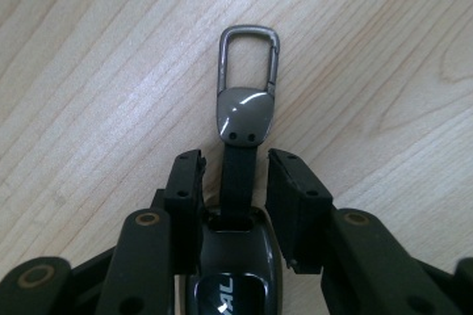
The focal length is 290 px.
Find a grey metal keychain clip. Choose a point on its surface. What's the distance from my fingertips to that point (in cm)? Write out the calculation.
Where the fingertips would meet: pixel (230, 176), depth ≈ 11.4 cm
Grey metal keychain clip: pixel (246, 103), depth ≈ 8.8 cm
Ahead = object depth - fingertip depth = 8.8 - 11.4 = -2.6 cm
Right of the fingertips ≈ 0.3 cm
Down from the fingertips ≈ -2.4 cm
Distance = √(ahead² + right² + down²) = √((-2.6)² + 0.3² + (-2.4)²) = 3.6 cm
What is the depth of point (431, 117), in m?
0.11
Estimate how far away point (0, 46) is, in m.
0.11
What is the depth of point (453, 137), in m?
0.11
